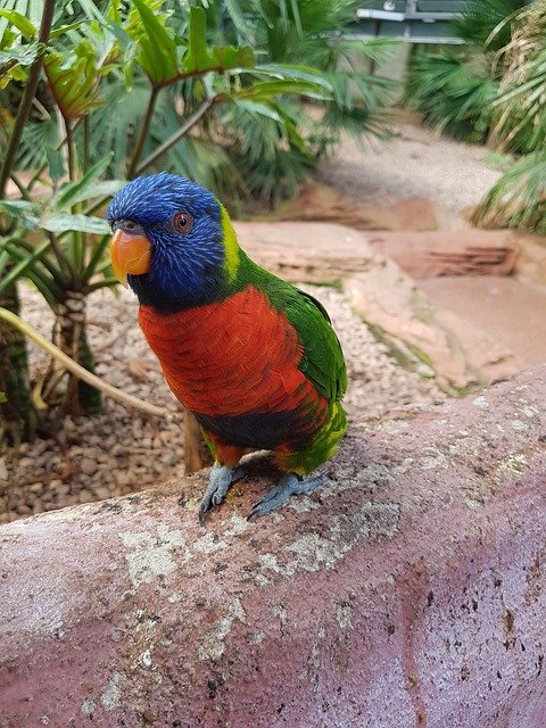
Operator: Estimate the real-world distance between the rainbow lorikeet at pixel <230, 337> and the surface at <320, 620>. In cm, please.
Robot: Around 13.9cm, point to point.
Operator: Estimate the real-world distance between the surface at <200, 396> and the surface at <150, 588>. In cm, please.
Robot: Around 9.3cm, point to point.
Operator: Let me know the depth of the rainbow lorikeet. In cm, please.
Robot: It's about 38.7cm away.
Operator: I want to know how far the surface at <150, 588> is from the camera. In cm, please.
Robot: It's roughly 39.3cm from the lens.
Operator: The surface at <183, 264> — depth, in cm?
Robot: 37.1cm, roughly.
